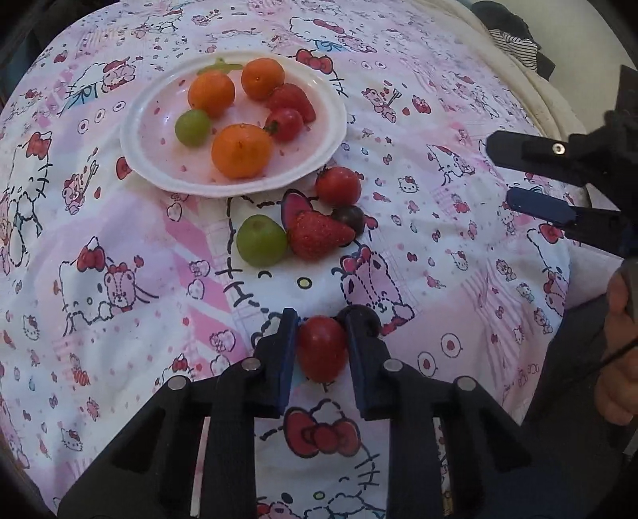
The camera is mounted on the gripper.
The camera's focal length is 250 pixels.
the white plate near 135,139 observed depth = 0.137 meters
d(the red cherry tomato near 321,347, the white plate near 135,139) = 0.202 meters
farther object (the red cherry tomato near 321,347 | the green grape near 260,240) = the green grape
estimated depth of the strawberry near 317,235 = 0.144 meters
how much farther the spot at pixel 349,96 is than the spot at pixel 430,311 = 0.066 meters
